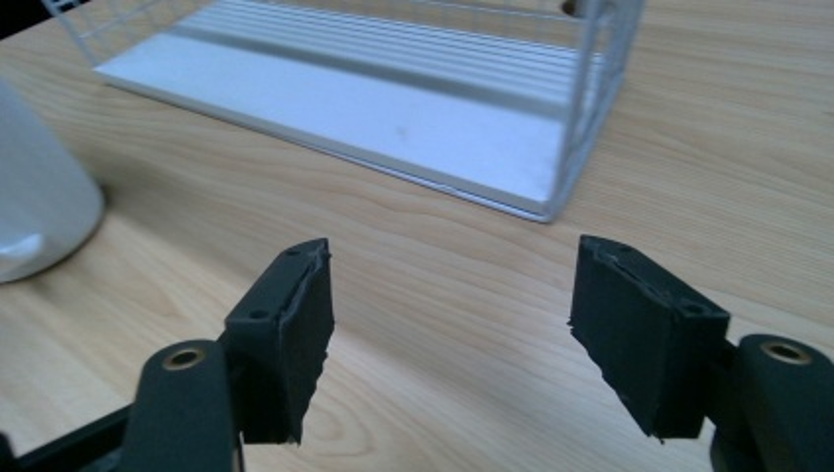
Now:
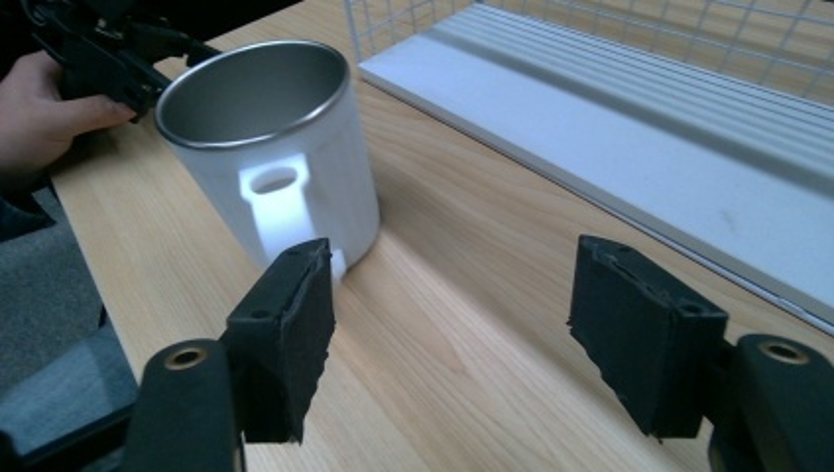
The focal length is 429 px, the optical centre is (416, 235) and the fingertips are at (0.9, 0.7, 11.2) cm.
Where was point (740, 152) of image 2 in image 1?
[421, 80]
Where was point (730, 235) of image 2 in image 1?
[403, 144]
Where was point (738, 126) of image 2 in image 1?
[423, 62]
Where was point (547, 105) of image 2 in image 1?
[273, 73]
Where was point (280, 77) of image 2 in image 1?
out of view
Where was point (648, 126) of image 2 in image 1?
[354, 75]
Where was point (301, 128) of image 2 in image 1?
out of view
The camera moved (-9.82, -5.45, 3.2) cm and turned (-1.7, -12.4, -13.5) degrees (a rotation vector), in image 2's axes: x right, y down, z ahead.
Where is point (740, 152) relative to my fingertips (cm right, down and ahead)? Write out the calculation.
Same point in image 1: (421, 80)
Lens distortion: small
Without the rotation = (421, 80) rotated by (1.7, 12.4, 13.5) degrees = (555, 77)
Disparity in x = 555 - 740 = -185 px
Pixels from centre = 555 - 416 = 139 px
Depth = (focal length × move right - pixels from centre × move ahead) / disparity = (429 × (-9.82) - 139 × 3.2) / (-185) = (-4212.78 - 444.8) / (-185) = -4657.58 / (-185) = 25.2 cm
Right of the camera ≈ 19.3 cm
Down from the camera ≈ -4.9 cm
From the fingertips = (right, down, depth) - fingertips = (19.3, -4.9, 25.2) - (0.9, 0.7, 11.2) = (18.4, -5.6, 14.0) cm
If I closed now, would that point be between the fingertips? no
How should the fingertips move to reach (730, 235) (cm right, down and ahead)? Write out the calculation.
Same point in image 1: (403, 144)
Lens distortion: small
Without the rotation = (403, 144) rotated by (1.7, 12.4, 13.5) degrees = (520, 139)
Disparity in x = 520 - 730 = -210 px
Pixels from centre = 520 - 416 = 104 px
Depth = (focal length × move right - pixels from centre × move ahead) / disparity = (429 × (-9.82) - 104 × 3.2) / (-210) = (-4212.78 - 332.8) / (-210) = -4545.58 / (-210) = 21.6 cm
Right of the camera ≈ 16.0 cm
Down from the camera ≈ 0.0 cm
From the fingertips = (right, down, depth) - fingertips = (16.0, 0.0, 21.6) - (0.9, 0.7, 11.2) = (15.1, -0.7, 10.4) cm
If I closed now, would that point be between the fingertips? no
